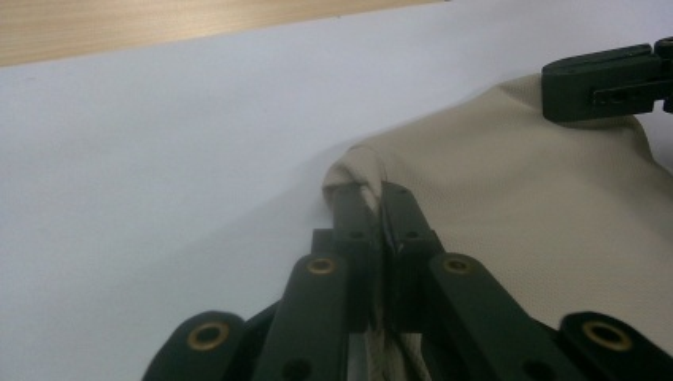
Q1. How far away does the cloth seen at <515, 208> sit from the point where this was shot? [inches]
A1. 5 in.

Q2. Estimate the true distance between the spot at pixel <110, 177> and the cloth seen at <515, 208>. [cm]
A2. 14 cm.

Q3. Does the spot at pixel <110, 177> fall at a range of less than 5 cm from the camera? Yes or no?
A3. No.

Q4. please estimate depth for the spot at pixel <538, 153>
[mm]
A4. 160 mm.

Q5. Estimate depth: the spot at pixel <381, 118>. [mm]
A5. 152 mm.

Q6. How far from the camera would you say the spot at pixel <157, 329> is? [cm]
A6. 9 cm.

